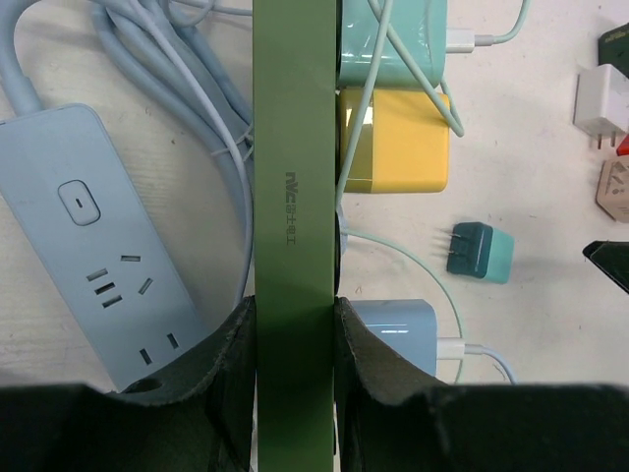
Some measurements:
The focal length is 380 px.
Q1. Would carrying the teal plug located at 482,250 to the socket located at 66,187 move it farther from the camera or closer to the camera?
(A) closer (B) farther
A1. (A)

Q2. As the image shows it, is the socket left or right of the teal plug located at 482,250?
(A) right (B) left
A2. (B)

Q3. In the frame, which way do you look from the yellow plug located at 403,149 to find the teal plug located at 482,250: down or up?
(A) up (B) down
A3. (B)

Q4. Hey, can you tell me if the teal plug located at 482,250 is wider than 1 in?
(A) No (B) Yes
A4. (B)

